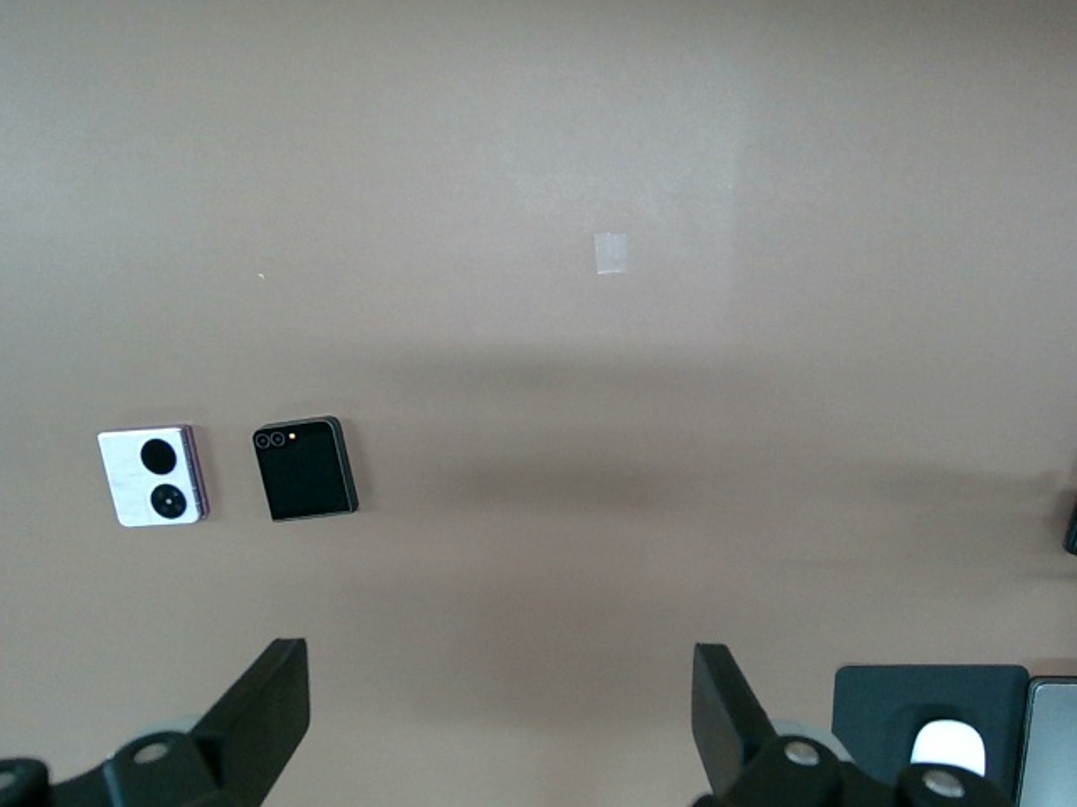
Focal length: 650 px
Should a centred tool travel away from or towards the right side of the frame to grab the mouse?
towards

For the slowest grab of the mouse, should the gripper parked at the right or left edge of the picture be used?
left

